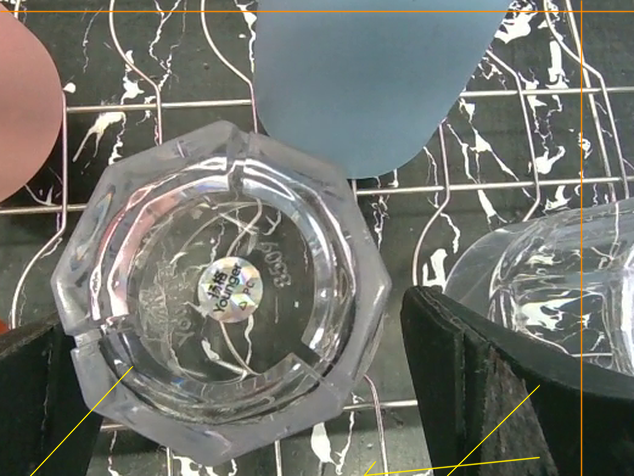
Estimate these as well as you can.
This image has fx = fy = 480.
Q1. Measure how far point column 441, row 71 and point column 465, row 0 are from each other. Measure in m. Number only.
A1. 0.025

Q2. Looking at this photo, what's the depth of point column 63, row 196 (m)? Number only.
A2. 0.225

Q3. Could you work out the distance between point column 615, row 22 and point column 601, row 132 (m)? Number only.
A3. 0.067

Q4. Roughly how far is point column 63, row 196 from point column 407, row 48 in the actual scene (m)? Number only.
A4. 0.182

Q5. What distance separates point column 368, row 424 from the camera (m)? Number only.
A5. 0.222

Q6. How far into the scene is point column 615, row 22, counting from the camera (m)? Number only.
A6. 0.276

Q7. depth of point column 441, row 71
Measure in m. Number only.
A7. 0.130

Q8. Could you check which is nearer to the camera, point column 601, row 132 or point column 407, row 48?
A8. point column 407, row 48

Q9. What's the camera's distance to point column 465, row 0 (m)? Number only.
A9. 0.106

